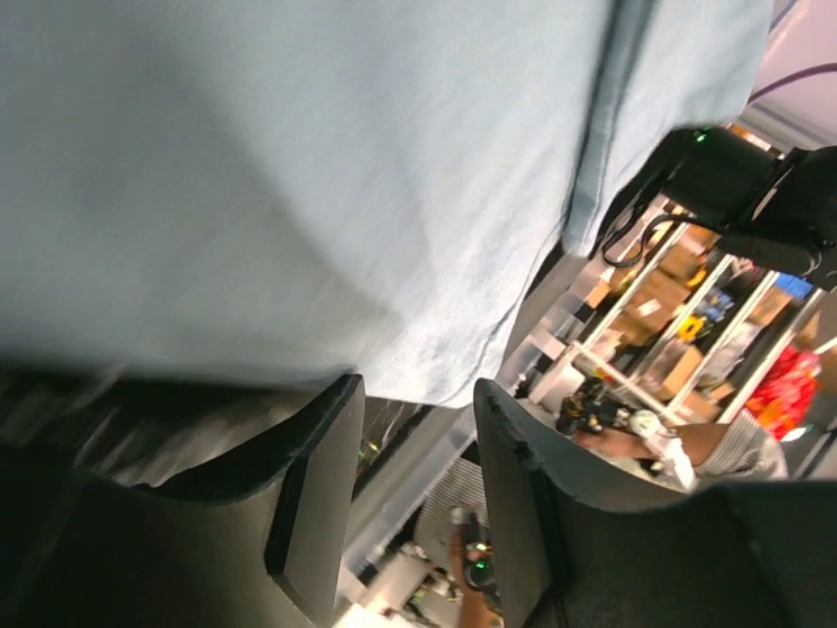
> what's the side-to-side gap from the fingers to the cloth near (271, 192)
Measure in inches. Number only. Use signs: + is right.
-0.8
